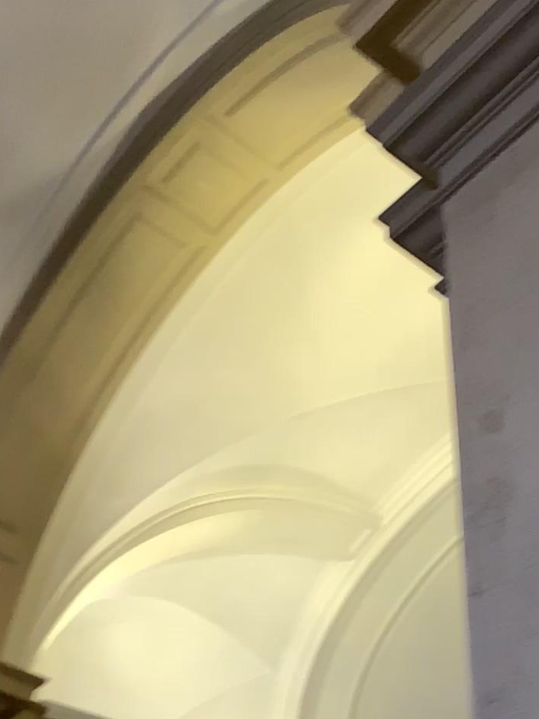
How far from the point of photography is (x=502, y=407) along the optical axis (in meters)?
2.08

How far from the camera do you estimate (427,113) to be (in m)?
2.75

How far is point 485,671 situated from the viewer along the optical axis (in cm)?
177

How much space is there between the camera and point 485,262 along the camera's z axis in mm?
2388

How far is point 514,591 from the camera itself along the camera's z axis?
1.82 metres

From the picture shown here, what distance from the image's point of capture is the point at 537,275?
7.23ft

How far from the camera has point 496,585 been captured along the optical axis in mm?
1859
